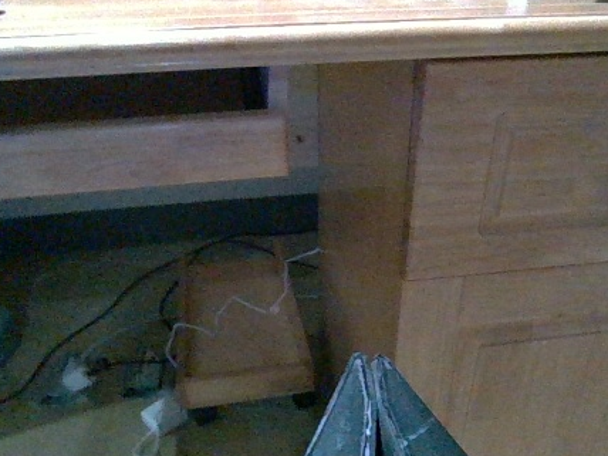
<question>Could you estimate how far pixel (445, 47) is from the camera (cm)? Tell me briefly.</question>
<answer>From the viewpoint of this photo, pixel (445, 47) is 39.4 cm away.</answer>
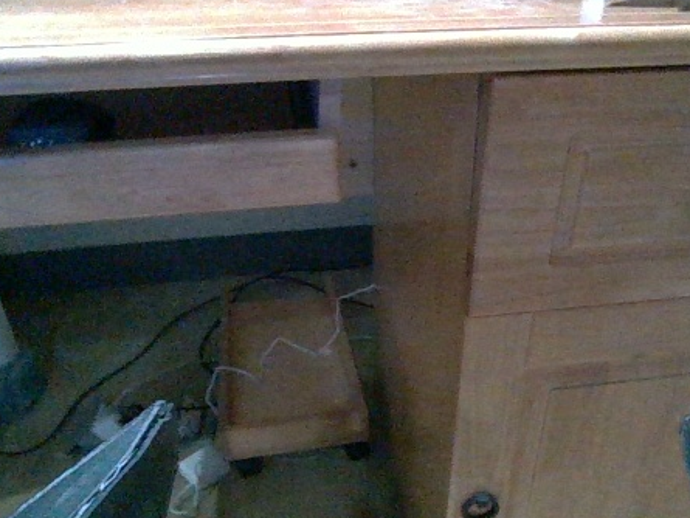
<question>Could you estimate how far pixel (498, 279) is from the camera (cm)? Tell me briefly.</question>
<answer>From the viewpoint of this photo, pixel (498, 279) is 49.0 cm away.</answer>
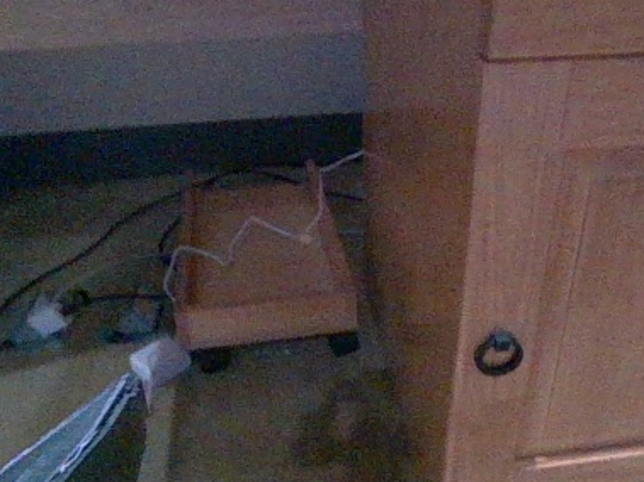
<question>Could you estimate how far pixel (243, 262) is from the camera (cm)? Tell me briefly.</question>
<answer>From the viewpoint of this photo, pixel (243, 262) is 122.6 cm away.</answer>
